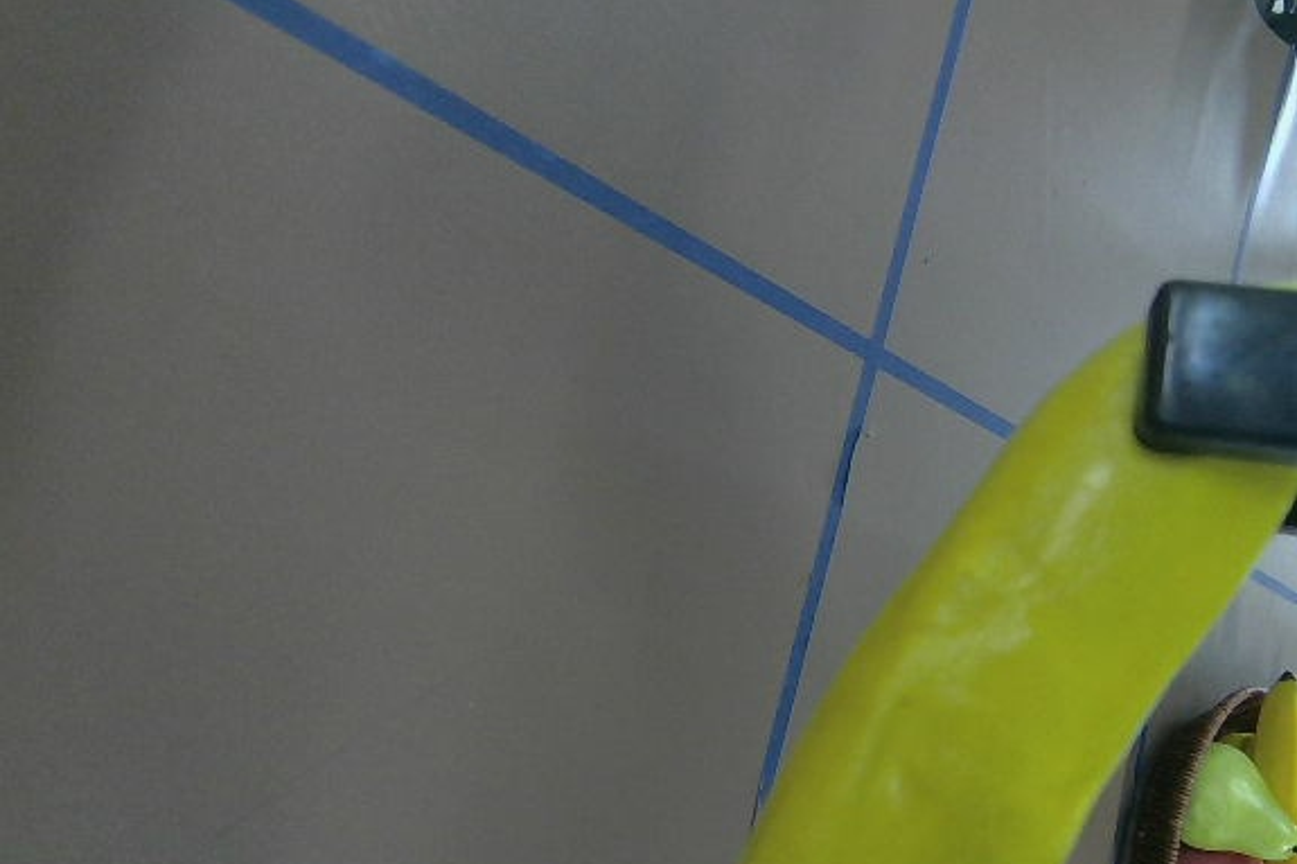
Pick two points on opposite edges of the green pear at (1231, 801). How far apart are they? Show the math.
Physical size ~ 6.8 cm
Edge pixels: (1195, 791), (1290, 818)
Apparent size = sqrt((1290 - 1195)**2 + (818 - 791)**2) = 99 px
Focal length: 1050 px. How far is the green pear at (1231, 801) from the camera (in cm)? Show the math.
Depth = focal length * physical size / apparent size = 1050 * 6.8 / 99 = 72.1 cm
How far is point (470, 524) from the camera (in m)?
0.36
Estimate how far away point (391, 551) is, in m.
0.34
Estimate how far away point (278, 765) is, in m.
0.32
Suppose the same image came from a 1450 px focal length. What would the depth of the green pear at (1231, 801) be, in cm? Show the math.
Depth = focal length * physical size / apparent size = 1450 * 6.8 / 99 = 99.6 cm
